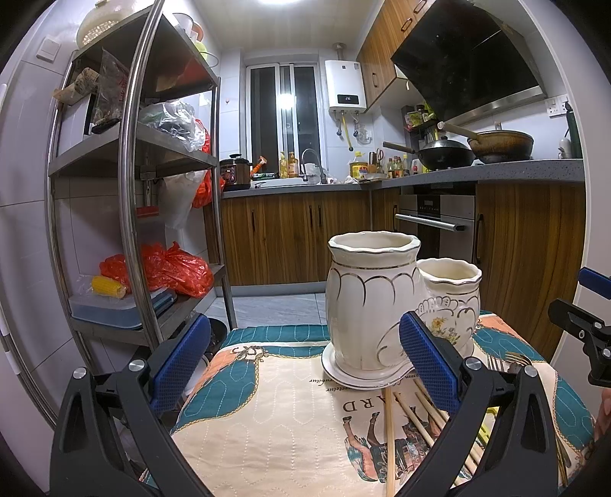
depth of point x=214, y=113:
31.1 inches.
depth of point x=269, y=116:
81.9 inches.
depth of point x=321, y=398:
8.0 inches.
